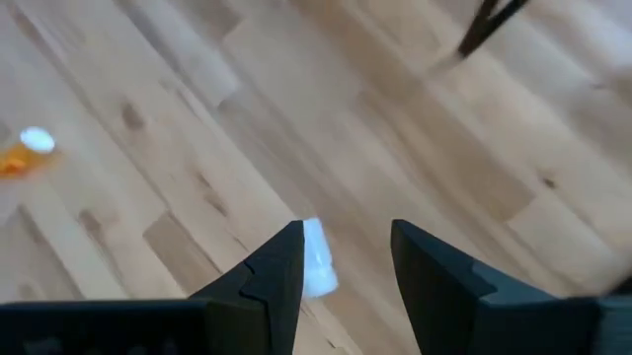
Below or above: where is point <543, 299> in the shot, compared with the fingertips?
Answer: Below
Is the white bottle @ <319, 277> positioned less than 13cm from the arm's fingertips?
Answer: No
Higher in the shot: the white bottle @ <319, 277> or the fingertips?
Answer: The fingertips
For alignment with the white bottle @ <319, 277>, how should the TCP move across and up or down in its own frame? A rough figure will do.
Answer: Left 1cm and down 11cm
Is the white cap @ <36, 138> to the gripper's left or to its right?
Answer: Left
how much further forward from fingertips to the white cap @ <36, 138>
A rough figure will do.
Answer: 22cm
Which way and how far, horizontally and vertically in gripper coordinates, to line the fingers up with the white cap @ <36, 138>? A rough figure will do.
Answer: Left 31cm and down 2cm
